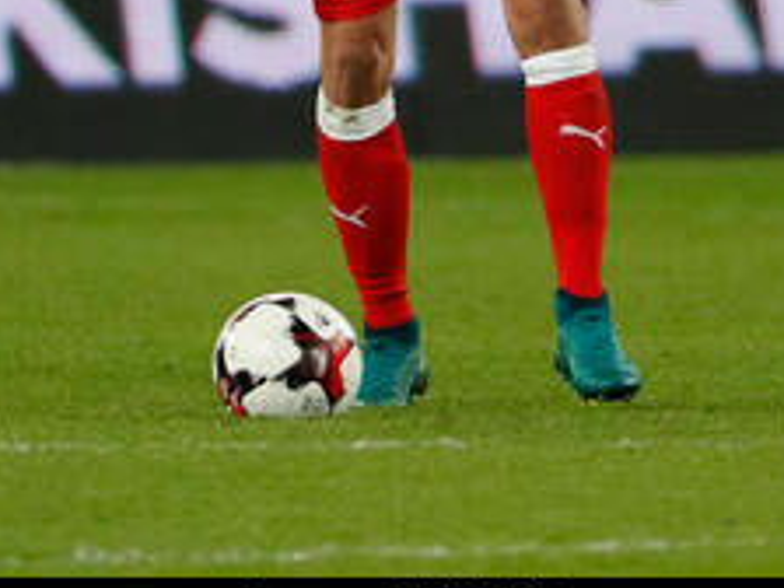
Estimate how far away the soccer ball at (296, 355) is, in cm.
805.5
